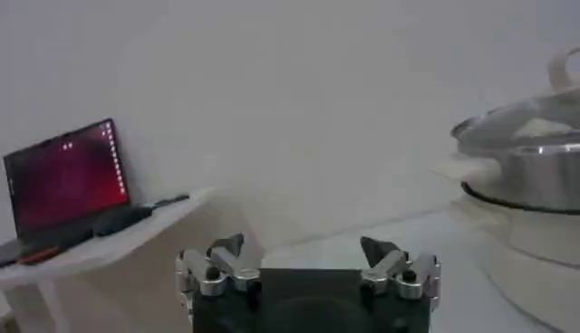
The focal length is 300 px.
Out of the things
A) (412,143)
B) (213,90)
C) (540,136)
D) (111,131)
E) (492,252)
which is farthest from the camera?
(111,131)

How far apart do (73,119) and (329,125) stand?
2.437ft

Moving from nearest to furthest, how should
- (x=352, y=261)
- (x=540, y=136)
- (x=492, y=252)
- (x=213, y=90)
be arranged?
1. (x=540, y=136)
2. (x=492, y=252)
3. (x=352, y=261)
4. (x=213, y=90)

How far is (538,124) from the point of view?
0.398 metres

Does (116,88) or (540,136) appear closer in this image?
(540,136)

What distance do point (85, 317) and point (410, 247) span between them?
1078mm

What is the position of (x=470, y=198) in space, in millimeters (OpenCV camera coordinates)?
(227, 40, 368)

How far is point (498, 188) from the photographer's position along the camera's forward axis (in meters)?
0.317

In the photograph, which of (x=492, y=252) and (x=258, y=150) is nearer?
(x=492, y=252)

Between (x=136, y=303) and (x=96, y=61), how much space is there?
2.440 feet

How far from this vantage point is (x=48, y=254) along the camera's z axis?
0.507 meters

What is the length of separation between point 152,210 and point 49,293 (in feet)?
2.292

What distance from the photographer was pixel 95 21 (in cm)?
80.1

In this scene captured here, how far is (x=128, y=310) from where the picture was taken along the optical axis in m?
0.962

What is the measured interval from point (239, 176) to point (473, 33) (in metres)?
0.620

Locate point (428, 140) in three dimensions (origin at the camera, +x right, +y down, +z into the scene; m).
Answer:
(0.318, -0.059, 0.675)

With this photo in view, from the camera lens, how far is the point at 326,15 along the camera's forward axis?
674mm

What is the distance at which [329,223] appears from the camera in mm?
761

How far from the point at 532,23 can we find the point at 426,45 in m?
0.189

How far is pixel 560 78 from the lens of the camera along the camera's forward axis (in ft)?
1.932

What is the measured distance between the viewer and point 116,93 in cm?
82.6

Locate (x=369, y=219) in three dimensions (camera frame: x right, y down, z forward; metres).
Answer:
(0.200, 0.130, 0.735)

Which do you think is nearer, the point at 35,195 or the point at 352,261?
the point at 352,261
